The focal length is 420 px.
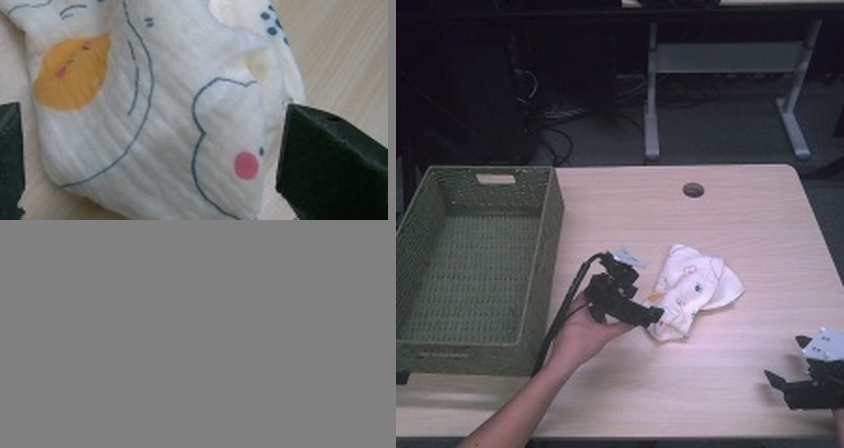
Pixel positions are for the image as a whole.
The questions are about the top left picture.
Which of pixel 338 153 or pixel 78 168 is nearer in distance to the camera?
pixel 338 153

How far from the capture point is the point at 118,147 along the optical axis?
129mm

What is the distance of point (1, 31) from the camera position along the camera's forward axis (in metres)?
0.156

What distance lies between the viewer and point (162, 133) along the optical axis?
0.127 m

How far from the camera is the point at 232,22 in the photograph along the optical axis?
0.163 metres

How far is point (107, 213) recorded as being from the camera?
5.83 inches

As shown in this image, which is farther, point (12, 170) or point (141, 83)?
point (141, 83)

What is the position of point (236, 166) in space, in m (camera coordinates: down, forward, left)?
(0.017, 0.129, -0.012)

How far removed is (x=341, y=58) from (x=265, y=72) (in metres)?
0.085

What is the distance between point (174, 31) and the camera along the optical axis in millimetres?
124

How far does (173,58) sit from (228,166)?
0.118ft

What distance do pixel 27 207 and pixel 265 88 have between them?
91mm

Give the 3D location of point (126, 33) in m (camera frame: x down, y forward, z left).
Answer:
(-0.024, 0.129, 0.021)

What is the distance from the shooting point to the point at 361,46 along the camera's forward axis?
22.5 cm

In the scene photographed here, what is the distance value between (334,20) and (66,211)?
162 millimetres

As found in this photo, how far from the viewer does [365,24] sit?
0.232m

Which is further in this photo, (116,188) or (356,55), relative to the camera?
(356,55)
